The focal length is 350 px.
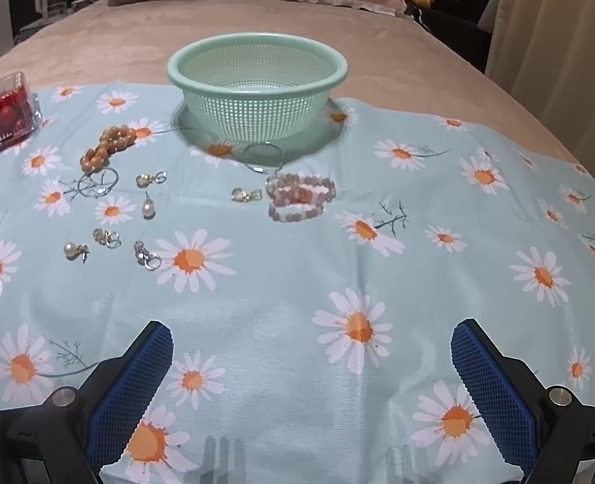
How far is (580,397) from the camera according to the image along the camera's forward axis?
7.50 inches

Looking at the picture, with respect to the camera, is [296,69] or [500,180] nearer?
[500,180]

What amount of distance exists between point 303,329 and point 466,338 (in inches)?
5.50

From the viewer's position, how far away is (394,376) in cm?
21.2

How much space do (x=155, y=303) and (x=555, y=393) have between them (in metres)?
0.228

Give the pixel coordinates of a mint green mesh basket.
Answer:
(256, 92)

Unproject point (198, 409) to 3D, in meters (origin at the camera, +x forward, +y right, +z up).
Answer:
(0.188, -0.060, -0.102)

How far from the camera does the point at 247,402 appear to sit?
0.194 m

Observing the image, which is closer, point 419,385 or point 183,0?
point 419,385

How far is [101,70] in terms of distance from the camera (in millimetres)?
491

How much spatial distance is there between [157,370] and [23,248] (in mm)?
234

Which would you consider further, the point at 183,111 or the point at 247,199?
the point at 183,111

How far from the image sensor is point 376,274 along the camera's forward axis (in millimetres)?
263

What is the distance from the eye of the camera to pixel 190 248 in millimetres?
260

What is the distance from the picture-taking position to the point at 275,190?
1.062ft

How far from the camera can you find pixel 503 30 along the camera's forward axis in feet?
3.969

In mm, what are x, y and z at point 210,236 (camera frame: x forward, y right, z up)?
(273, -70, 4)

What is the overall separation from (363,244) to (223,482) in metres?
0.208

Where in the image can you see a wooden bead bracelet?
(106, 145)
